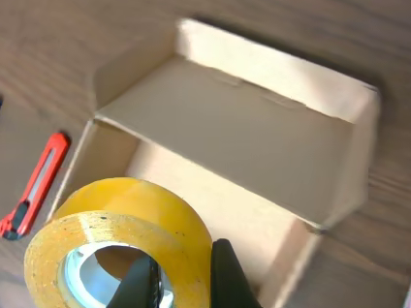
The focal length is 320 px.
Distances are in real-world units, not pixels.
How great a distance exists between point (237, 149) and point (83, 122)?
0.670 feet

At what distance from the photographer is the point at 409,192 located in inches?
11.66

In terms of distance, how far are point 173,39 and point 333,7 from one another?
0.536 feet

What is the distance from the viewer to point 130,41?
0.356 m

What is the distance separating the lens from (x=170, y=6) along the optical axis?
1.148 feet

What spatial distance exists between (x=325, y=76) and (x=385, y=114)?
0.068m

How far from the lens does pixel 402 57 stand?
304mm

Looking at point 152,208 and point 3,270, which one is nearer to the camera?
point 152,208

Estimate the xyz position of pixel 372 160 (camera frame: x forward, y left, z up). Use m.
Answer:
(0.303, -0.154, -0.006)

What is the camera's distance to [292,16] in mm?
325

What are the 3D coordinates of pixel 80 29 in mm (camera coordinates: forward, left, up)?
(370, 152, 152)

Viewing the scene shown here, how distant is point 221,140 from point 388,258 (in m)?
0.189

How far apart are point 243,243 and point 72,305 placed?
0.242m

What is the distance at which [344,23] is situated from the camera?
0.315 m

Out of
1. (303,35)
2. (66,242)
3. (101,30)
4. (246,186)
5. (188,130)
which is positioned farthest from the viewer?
(101,30)

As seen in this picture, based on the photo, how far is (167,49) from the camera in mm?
333

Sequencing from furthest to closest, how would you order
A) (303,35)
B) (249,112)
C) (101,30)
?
1. (101,30)
2. (303,35)
3. (249,112)

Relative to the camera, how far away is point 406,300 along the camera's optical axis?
282 millimetres

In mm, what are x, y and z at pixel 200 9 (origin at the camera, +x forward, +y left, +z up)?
(343, 6, 158)

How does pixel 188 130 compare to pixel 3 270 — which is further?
pixel 3 270

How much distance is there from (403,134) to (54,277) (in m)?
0.312

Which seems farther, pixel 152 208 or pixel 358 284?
pixel 358 284

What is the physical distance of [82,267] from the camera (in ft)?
0.318
